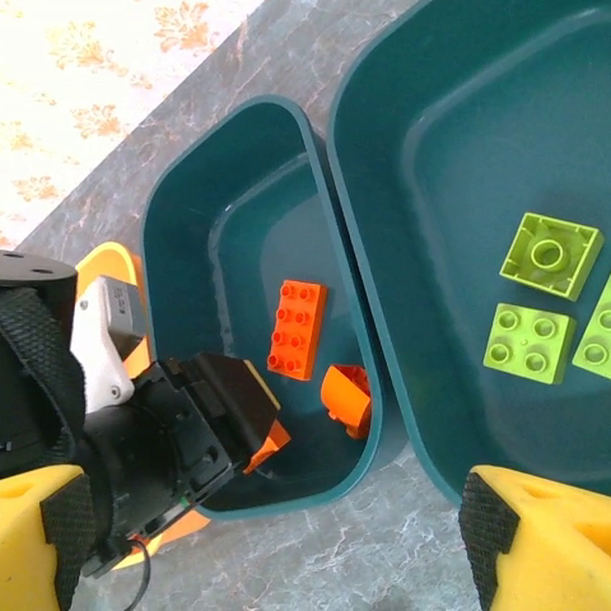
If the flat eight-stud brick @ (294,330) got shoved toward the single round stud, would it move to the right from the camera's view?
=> yes
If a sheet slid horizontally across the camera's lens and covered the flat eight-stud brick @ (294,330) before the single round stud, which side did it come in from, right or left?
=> left
